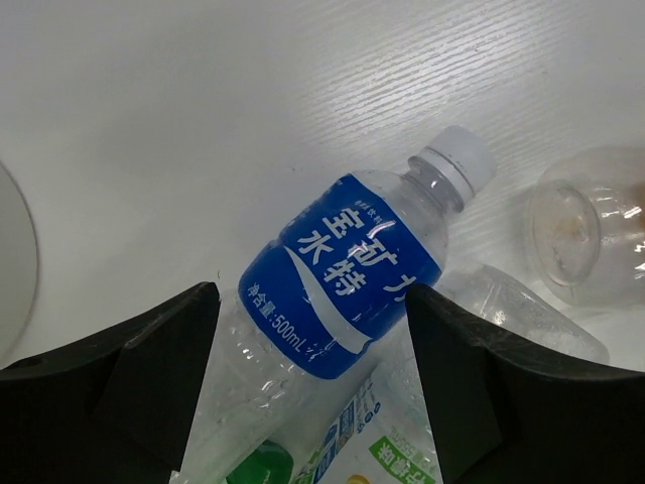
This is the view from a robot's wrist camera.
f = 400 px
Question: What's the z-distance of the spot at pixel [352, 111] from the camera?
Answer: It's roughly 20.0 cm from the lens.

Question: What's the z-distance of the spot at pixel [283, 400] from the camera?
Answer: It's roughly 21.1 cm from the lens.

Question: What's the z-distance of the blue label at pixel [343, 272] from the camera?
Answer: It's roughly 14.1 cm from the lens.

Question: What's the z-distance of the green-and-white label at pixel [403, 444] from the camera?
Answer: It's roughly 14.4 cm from the lens.

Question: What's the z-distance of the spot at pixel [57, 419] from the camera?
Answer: It's roughly 6.3 cm from the lens.

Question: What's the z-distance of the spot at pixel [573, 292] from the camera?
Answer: It's roughly 15.9 cm from the lens.

